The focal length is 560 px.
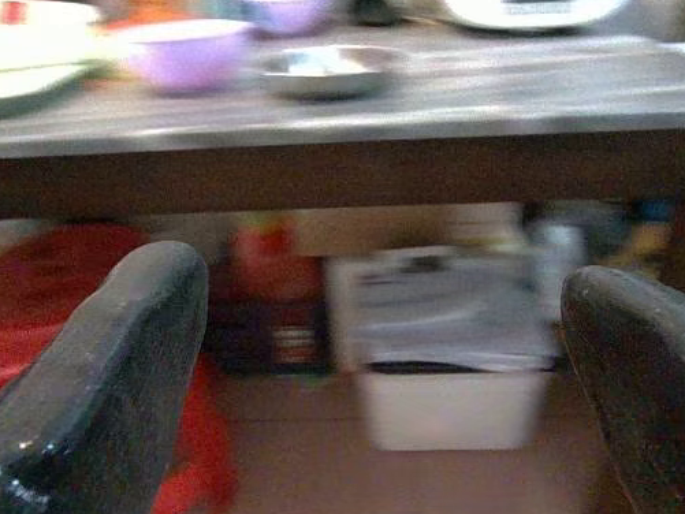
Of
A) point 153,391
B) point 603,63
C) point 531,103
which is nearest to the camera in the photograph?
point 153,391

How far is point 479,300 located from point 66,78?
71.1 cm

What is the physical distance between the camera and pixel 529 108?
1.580ft

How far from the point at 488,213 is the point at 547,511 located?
53.4 cm

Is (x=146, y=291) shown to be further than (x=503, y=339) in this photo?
No

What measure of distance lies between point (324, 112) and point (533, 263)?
0.670m

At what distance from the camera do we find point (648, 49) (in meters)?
0.683

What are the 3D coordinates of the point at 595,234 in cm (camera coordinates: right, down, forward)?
(50.8, -4.5, 109.8)

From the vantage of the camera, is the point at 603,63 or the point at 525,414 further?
the point at 525,414

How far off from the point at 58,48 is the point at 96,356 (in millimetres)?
744

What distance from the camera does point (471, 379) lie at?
917 millimetres

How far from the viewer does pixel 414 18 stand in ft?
3.221

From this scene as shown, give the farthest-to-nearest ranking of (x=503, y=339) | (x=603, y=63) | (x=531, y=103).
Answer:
1. (x=503, y=339)
2. (x=603, y=63)
3. (x=531, y=103)

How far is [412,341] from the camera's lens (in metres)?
0.915

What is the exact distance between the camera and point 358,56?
0.620 metres

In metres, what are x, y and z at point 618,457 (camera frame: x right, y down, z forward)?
(0.043, 0.031, 0.085)

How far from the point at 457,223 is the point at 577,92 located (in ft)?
1.887

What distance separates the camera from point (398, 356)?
0.904 meters

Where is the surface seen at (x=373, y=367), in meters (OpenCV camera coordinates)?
(0.052, 0.180, 0.914)

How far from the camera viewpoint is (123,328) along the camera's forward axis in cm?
7.0

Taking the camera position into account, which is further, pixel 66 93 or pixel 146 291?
pixel 66 93

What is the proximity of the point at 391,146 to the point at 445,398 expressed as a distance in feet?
1.906

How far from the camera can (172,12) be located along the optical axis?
3.236ft
